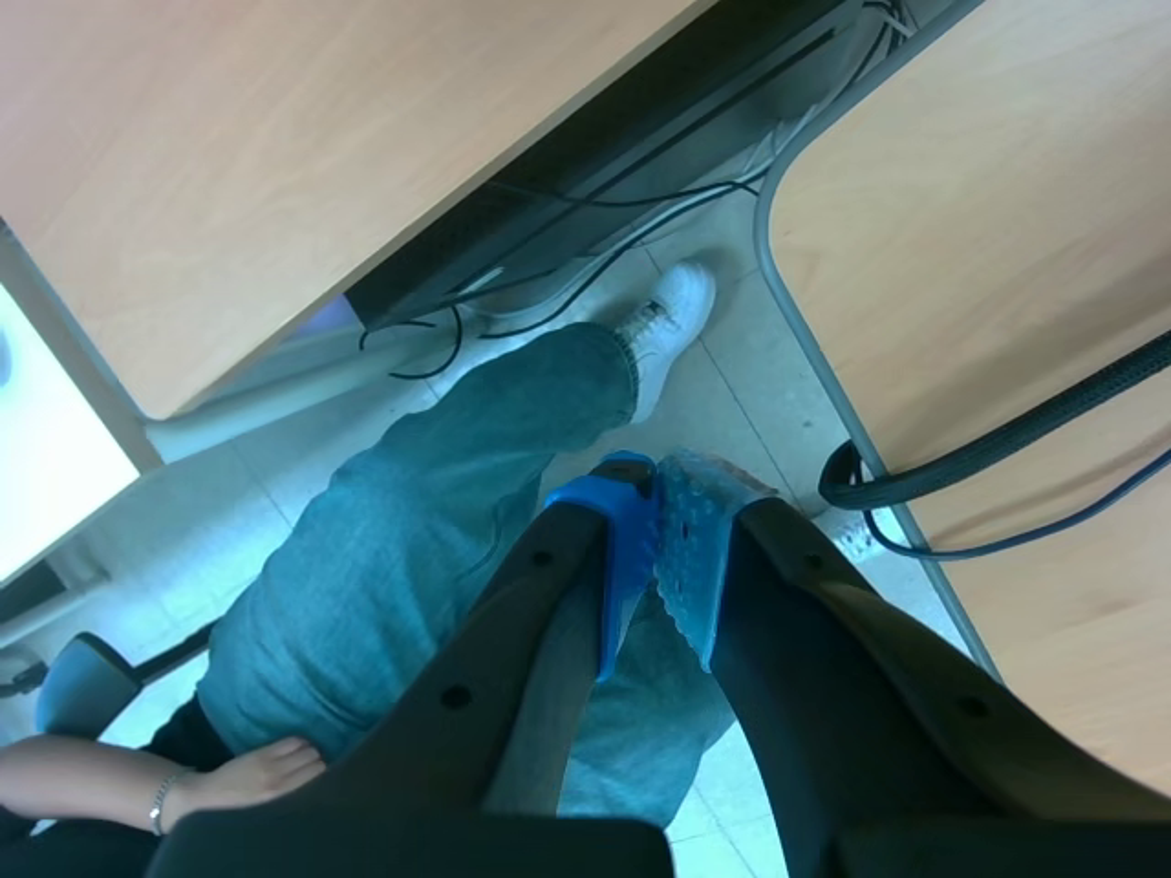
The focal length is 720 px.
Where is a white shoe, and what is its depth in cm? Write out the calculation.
Position in the image: (674, 310)
Edge pixels: (629, 321), (681, 353)
Apparent size = √((681 - 629)² + (353 - 321)²) = 61 px
Physical size ≈ 9.2 cm
Depth = focal length · physical size / apparent size = 720 · 9.2 / 61 = 108.6 cm
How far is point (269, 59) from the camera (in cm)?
42.3
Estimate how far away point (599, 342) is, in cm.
101.7
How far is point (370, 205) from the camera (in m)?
0.44
